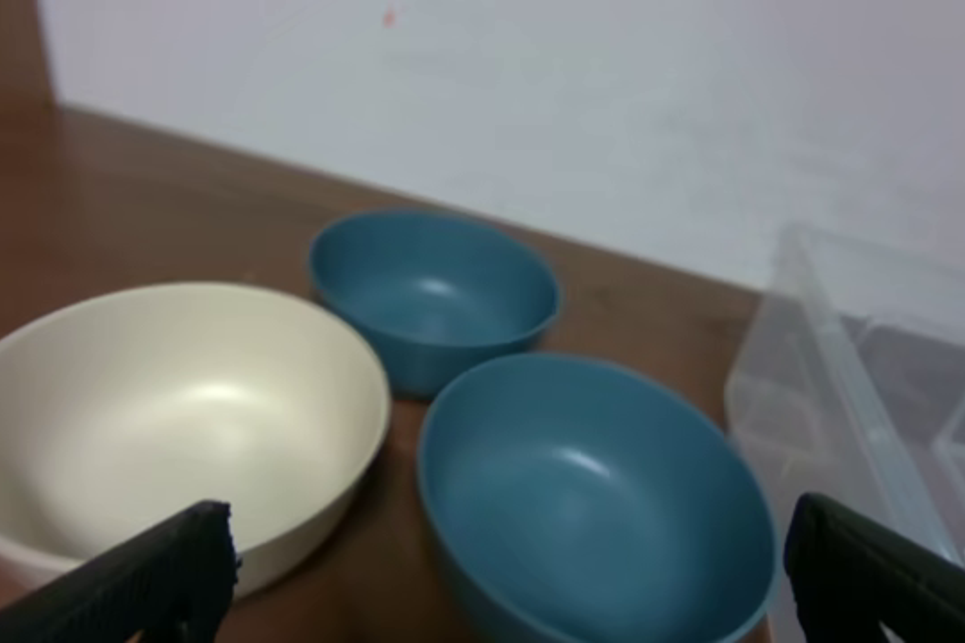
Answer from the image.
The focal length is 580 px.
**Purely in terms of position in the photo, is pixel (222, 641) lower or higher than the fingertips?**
Pixel (222, 641) is lower in the photo.

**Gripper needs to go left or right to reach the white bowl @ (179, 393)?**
That's left.

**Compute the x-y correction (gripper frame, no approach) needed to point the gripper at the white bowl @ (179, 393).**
The gripper should go 17.4 centimeters left and 10.1 centimeters down.

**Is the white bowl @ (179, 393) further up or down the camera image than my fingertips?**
In the camera image, the white bowl @ (179, 393) appears further up.

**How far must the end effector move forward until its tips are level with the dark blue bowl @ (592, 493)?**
Estimated 18.4 centimeters.

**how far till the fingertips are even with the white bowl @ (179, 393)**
Looks like 19.5 centimeters.

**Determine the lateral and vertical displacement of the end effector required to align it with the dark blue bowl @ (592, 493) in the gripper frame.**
It's 5.4 centimeters right and 16.1 centimeters down.

